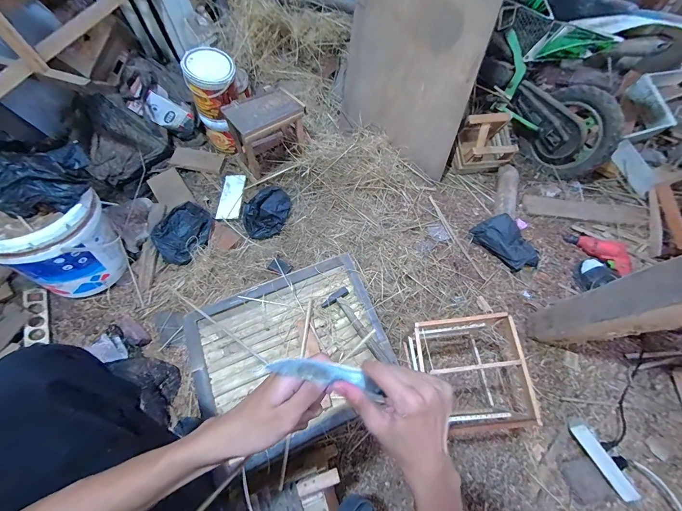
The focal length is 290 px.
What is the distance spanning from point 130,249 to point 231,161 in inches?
21.74

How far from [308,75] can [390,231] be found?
97.1cm

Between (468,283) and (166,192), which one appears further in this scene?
(166,192)

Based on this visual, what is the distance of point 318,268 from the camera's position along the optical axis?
700 millimetres

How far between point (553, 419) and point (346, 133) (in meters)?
1.252

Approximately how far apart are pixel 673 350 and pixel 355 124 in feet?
4.446

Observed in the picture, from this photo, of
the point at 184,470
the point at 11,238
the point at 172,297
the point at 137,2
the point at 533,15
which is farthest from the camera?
the point at 137,2

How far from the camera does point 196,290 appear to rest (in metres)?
1.008

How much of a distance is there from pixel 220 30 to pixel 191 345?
4.967 feet

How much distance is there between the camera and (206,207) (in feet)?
3.910

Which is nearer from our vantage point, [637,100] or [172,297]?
[172,297]

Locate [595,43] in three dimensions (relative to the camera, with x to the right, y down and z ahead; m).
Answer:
(0.878, -0.735, 0.997)

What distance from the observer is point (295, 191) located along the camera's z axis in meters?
1.258

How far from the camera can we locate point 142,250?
41.77 inches

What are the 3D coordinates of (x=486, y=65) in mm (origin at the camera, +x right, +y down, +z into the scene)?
(648, -850, 1286)

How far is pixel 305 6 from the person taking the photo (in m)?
1.469

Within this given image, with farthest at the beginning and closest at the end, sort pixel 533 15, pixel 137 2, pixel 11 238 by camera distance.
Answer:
1. pixel 137 2
2. pixel 533 15
3. pixel 11 238

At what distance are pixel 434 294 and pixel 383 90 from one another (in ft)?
2.770

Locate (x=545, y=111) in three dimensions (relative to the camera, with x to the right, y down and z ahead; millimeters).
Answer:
(866, -609, 1222)

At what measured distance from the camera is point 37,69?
0.878 m

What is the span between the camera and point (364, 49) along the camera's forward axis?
3.656 ft

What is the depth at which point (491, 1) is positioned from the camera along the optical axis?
0.928m
